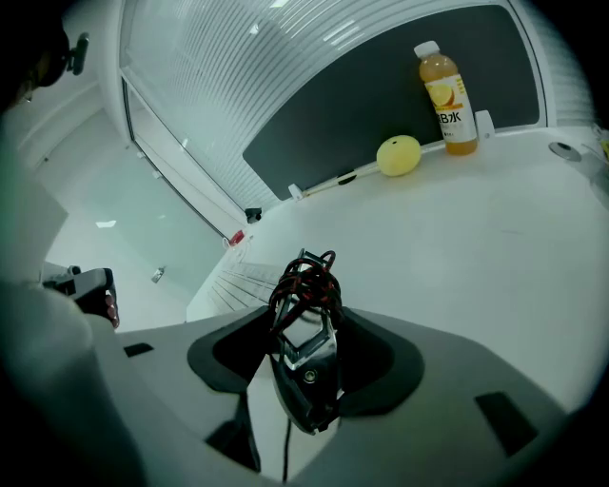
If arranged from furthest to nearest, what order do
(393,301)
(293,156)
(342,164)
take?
(293,156) → (342,164) → (393,301)

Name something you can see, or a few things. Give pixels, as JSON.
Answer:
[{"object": "mouse", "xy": [306, 369]}]

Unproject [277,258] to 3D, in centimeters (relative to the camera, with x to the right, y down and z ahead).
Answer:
(-6.1, 4.2, 30.9)

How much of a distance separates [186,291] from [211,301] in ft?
4.477

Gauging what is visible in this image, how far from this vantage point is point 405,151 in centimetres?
19.5

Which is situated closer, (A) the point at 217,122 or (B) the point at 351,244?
(B) the point at 351,244

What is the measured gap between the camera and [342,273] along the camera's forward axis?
181 mm

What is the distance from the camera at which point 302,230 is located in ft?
1.077

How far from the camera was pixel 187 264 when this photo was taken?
1248 mm

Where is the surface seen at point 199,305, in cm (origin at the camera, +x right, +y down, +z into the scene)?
(-36.4, 23.1, 40.3)

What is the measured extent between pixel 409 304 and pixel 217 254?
68.01 inches

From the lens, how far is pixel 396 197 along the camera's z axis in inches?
8.22

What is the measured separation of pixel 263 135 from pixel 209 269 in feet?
5.018

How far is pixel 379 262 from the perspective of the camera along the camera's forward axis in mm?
158

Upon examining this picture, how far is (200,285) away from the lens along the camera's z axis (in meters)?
1.323

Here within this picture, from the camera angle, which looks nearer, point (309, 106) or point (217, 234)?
point (309, 106)

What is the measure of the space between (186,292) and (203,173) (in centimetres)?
129.5

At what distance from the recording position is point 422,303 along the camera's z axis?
100 mm
